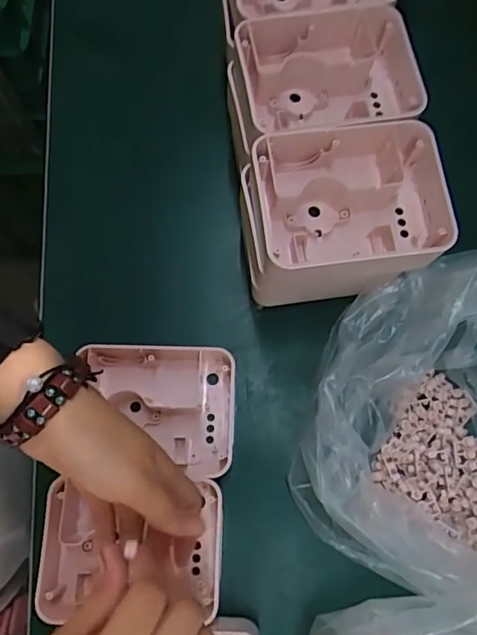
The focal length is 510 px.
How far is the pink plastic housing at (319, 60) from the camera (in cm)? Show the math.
Endpoints: (243, 78), (415, 59)
Actual size: about 13.3 cm
Apparent size = sqrt((415 - 243)^2 + (78 - 59)^2) = 173 px
Depth = focal length * actual size / apparent size = 510 * 13.3 / 173 = 39.2 cm
